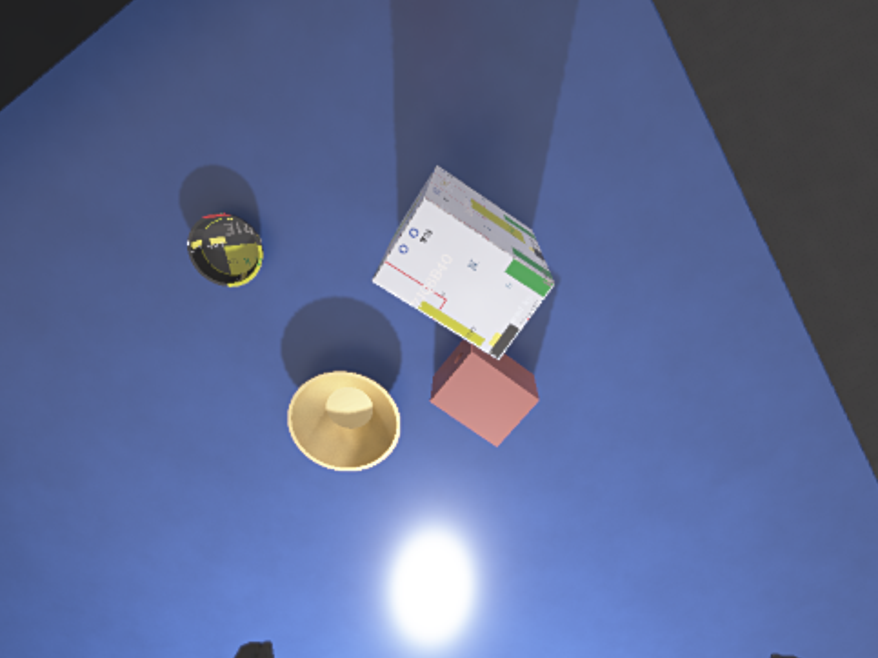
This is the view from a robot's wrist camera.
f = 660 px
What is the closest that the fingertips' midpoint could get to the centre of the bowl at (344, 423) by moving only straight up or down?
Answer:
about 8.9 inches
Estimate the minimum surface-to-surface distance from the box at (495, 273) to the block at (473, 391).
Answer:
about 1.7 inches
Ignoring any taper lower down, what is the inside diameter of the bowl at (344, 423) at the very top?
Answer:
about 3.8 inches
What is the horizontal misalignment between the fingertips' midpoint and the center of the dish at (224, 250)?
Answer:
about 8.7 inches
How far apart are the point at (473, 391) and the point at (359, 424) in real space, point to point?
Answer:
about 5.4 inches
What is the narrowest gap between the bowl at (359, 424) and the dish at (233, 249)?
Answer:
about 4.0 inches
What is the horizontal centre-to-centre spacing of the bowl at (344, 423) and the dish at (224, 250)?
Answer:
about 7.2 inches
